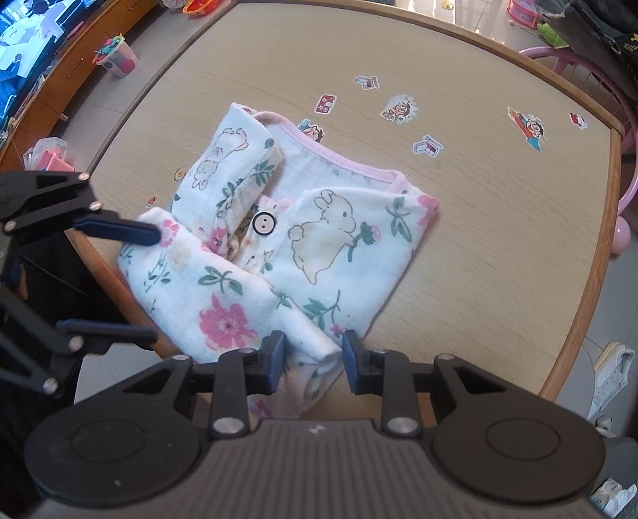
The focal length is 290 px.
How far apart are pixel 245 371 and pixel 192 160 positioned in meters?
0.188

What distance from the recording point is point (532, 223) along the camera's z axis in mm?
153

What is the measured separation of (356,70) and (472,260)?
0.172 m

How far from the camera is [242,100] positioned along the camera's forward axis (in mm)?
218

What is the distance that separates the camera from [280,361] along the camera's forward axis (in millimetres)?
120

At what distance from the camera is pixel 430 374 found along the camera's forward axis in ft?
0.296

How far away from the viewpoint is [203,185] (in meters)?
0.182

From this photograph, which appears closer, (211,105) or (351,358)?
(351,358)

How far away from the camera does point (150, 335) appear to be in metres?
0.140

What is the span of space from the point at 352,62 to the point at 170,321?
23.7 cm

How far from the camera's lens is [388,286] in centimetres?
15.6

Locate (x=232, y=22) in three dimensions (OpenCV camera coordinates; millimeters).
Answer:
(-100, -294, 255)

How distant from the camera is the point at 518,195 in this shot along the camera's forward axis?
0.520ft

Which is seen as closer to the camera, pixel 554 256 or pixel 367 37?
pixel 554 256

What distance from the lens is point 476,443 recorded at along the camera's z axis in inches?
1.71

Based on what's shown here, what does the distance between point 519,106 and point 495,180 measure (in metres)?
0.082

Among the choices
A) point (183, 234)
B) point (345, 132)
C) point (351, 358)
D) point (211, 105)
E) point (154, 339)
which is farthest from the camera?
point (211, 105)

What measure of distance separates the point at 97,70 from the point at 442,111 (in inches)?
76.41

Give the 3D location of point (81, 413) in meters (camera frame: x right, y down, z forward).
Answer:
(-0.054, 0.033, 0.046)

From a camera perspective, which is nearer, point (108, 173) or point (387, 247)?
point (387, 247)

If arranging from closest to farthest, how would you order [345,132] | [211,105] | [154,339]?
[154,339]
[345,132]
[211,105]

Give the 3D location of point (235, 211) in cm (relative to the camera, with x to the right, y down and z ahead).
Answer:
(-4.9, -3.4, 17.4)

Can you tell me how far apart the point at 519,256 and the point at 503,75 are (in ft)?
0.530
